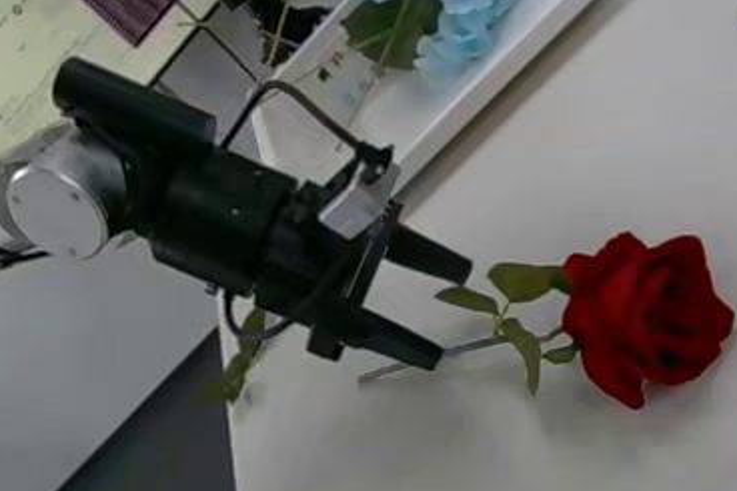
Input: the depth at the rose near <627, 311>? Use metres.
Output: Roughly 0.397 metres.
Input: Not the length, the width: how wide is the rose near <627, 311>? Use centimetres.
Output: roughly 7.5 centimetres
